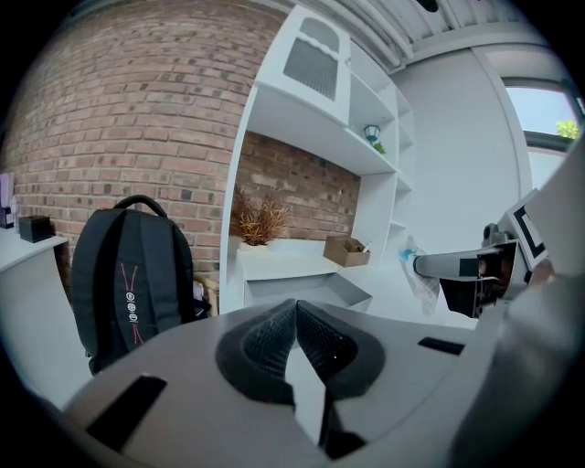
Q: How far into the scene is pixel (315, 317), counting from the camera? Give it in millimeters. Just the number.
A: 81
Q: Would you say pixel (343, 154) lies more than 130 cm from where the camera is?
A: no
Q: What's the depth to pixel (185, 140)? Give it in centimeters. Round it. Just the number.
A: 40
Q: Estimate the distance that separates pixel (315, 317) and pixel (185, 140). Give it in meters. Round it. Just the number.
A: 0.69
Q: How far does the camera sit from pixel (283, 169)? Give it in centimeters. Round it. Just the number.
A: 62
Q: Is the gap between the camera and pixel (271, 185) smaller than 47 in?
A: yes
